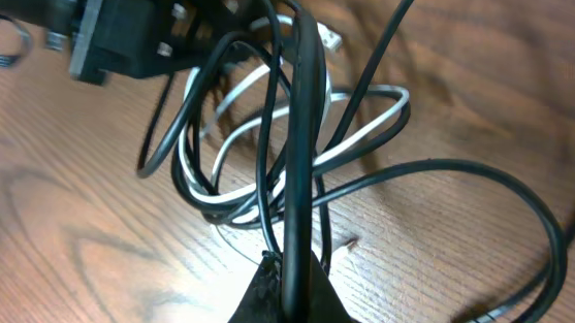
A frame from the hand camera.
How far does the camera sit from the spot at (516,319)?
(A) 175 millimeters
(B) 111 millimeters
A
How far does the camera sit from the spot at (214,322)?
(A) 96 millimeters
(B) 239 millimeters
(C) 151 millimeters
B
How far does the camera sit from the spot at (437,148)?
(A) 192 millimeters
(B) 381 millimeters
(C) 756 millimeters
A
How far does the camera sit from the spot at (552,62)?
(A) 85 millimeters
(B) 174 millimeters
B
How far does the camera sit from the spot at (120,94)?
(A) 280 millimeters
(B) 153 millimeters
A
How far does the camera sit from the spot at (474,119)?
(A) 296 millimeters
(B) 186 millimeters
B
